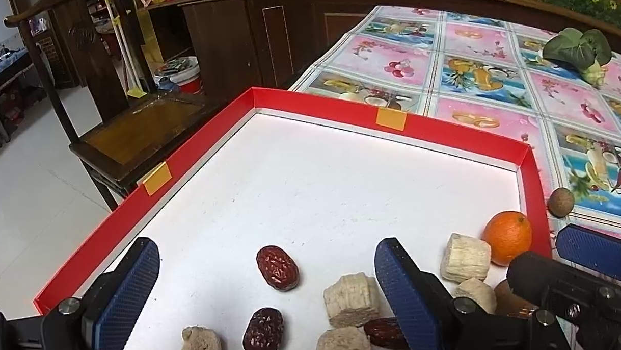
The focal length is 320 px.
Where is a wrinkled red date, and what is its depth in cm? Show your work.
Location: (280, 271)
Endpoints: (266, 246), (290, 289)
Apparent size = sqrt((290 - 266)^2 + (289 - 246)^2) = 49 px
Physical size: about 2.6 cm
Distance = focal length * physical size / apparent size = 320 * 2.6 / 49 = 17.0 cm
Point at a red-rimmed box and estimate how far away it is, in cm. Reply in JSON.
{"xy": [424, 133], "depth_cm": 23.3}
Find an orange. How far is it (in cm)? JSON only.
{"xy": [506, 232], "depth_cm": 13.5}
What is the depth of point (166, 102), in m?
1.058
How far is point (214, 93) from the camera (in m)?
1.790
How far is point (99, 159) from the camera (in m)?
0.824
